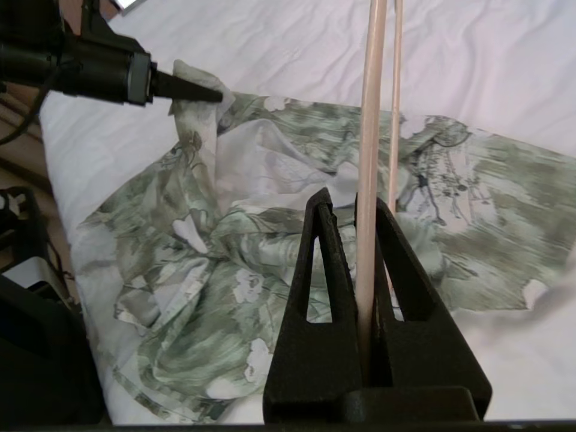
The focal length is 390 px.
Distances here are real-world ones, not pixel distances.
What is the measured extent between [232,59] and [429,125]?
385 mm

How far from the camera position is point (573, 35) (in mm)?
340

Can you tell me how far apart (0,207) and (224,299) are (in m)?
0.499

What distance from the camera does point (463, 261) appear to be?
0.931 ft

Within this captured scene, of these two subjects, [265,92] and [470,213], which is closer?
[470,213]

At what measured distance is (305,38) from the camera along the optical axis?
0.561 m

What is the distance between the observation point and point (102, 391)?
48.8 centimetres

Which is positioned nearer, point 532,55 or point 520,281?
point 520,281

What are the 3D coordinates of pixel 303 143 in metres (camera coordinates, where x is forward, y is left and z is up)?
(0.438, -0.018, 0.082)

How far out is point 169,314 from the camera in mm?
425

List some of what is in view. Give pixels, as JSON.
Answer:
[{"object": "shirt", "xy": [292, 239]}, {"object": "thin cream rod", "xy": [367, 149]}]

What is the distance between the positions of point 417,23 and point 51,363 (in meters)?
0.571

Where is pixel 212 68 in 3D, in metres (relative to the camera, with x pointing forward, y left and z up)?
(0.652, 0.125, 0.246)

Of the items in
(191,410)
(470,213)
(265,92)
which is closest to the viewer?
(470,213)

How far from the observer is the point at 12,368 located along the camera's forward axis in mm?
389

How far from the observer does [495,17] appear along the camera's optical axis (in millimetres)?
389

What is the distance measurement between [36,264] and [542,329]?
65.3 centimetres

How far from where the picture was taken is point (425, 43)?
419 mm
